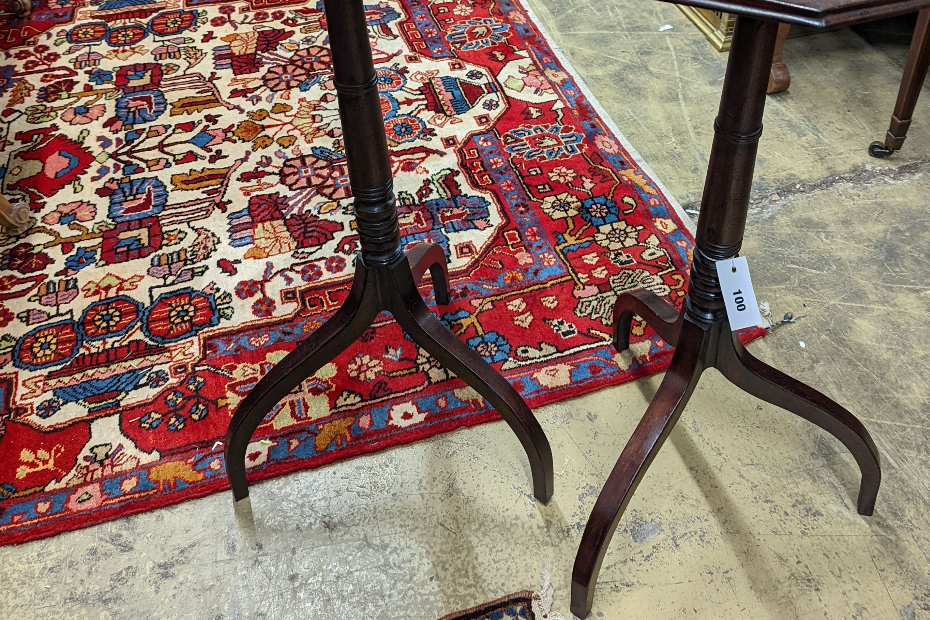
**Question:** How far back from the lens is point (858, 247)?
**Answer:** 183.2 cm

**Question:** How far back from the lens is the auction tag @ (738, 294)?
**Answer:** 134.8 cm

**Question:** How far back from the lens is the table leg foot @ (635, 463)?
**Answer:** 136.5 cm

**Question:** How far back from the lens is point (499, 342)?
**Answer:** 166.4 cm

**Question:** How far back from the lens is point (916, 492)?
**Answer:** 148.8 cm

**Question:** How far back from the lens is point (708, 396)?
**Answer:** 160.9 cm

